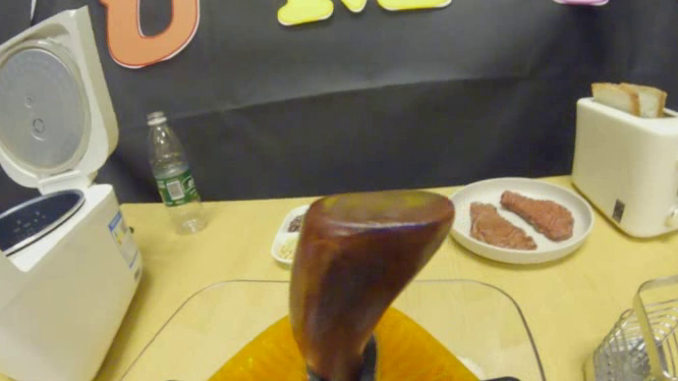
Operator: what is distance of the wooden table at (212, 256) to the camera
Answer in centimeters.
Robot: 45.0 centimeters
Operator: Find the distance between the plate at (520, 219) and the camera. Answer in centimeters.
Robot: 43.1 centimeters
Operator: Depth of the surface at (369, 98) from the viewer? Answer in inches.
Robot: 23.9 inches
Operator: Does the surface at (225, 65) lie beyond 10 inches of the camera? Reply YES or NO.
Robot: YES
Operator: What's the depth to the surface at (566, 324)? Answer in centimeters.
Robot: 23.8 centimeters
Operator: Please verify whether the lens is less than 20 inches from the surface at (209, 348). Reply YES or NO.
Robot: YES
